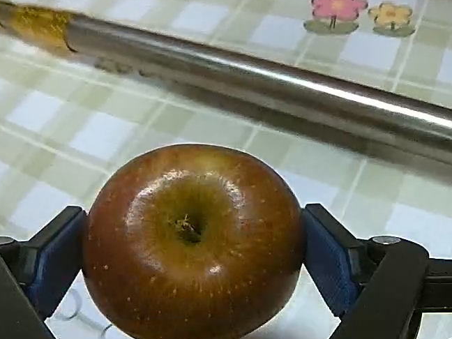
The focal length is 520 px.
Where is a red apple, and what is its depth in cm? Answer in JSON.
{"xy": [192, 250], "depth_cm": 11.3}
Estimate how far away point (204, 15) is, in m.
0.41
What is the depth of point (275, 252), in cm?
11.3
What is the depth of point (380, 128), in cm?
26.5
